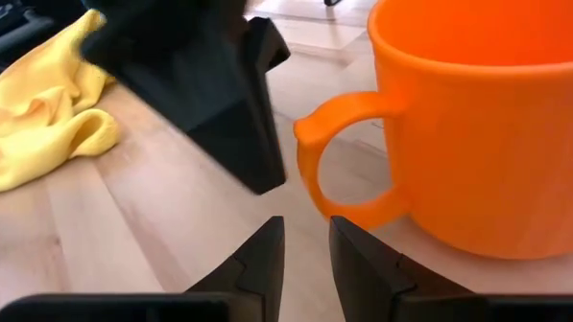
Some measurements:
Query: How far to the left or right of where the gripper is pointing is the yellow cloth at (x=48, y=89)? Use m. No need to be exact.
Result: 0.29 m to the left
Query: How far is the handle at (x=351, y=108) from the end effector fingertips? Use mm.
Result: 42 mm
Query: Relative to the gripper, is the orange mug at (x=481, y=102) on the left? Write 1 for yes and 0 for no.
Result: 0
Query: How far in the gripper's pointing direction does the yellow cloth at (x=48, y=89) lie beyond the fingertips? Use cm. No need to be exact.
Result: 29 cm
